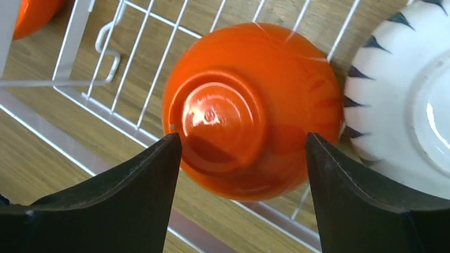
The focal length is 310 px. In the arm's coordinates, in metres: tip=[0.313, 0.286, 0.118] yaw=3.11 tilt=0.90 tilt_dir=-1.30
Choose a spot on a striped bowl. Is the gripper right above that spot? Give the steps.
Striped bowl: at (442, 99)
Going straight down, the gripper lands at: (242, 140)
Gap right in the picture ≈ 0.084 m
Gap up in the picture ≈ 0.020 m
Picture right, in the arm's axes = (cos(yaw), sin(yaw)) = (cos(3.11), sin(3.11)) = (-1.000, 0.032)
Picture up, in the arm's axes = (-sin(yaw), cos(yaw)) = (-0.032, -1.000)
Move = gap right * picture right + gap up * picture up = 0.084 * (-1.000, 0.032) + 0.020 * (-0.032, -1.000) = (-0.085, -0.017) m
New position = tip + move = (0.313, 0.286) + (-0.085, -0.017) = (0.228, 0.269) m
Length of the move = sqrt((-0.085)^2 + (-0.017)^2) = 0.087 m
Lined up (within 0.02 m)? 0.087 >= 0.02, so no
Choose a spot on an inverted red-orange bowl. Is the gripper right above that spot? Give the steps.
Inverted red-orange bowl: at (253, 110)
Going straight down, the gripper lands at: (242, 140)
Gap right in the picture ≈ 0.008 m
Gap up in the picture ≈ 0.015 m
Picture right, in the arm's axes = (cos(yaw), sin(yaw)) = (cos(3.11), sin(3.11)) = (-1.000, 0.032)
Picture up, in the arm's axes = (-sin(yaw), cos(yaw)) = (-0.032, -1.000)
Move = gap right * picture right + gap up * picture up = 0.008 * (-1.000, 0.032) + 0.015 * (-0.032, -1.000) = (-0.008, -0.015) m
New position = tip + move = (0.313, 0.286) + (-0.008, -0.015) = (0.305, 0.271) m
Length of the move = sqrt((-0.008)^2 + (-0.015)^2) = 0.017 m
Lined up (within 0.02 m)? 0.017 < 0.02, so yes
